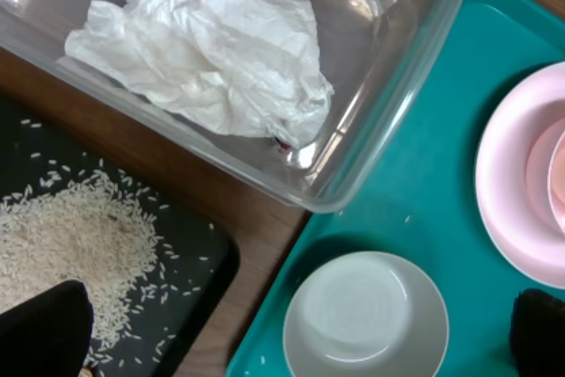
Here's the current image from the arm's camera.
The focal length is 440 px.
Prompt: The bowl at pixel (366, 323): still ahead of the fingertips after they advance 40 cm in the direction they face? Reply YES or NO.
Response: NO.

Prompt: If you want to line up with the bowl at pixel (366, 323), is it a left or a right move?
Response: Relative to the end effector, the bowl at pixel (366, 323) falls on the right.

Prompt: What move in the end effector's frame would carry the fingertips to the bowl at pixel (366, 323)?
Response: Measured from the fingertips in the gripper's own frame, the bowl at pixel (366, 323) lies 5.2 cm right, 21.3 cm down and 19.0 cm forward.

